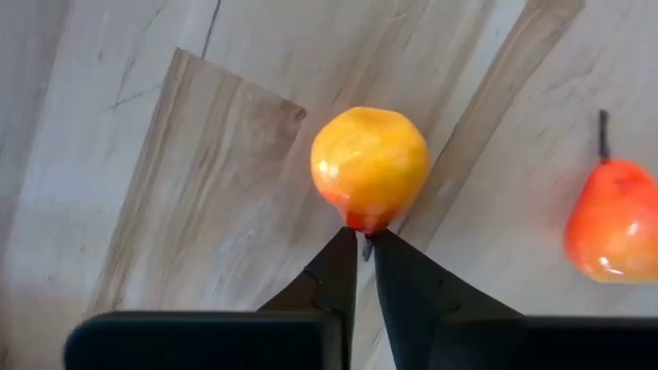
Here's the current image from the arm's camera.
width of the small round orange-yellow fruit at pixel (368,152)? -> approximately 3.2 cm
So how far is the small round orange-yellow fruit at pixel (368,152) from the glossy orange toy fruit at pixel (611,235)? -> approximately 6.8 cm
Range to the thin dark stem at pixel (604,116)? -> approximately 9.9 cm
Estimate the distance between the camera and the small round orange-yellow fruit at pixel (368,152). -> approximately 8.6 cm
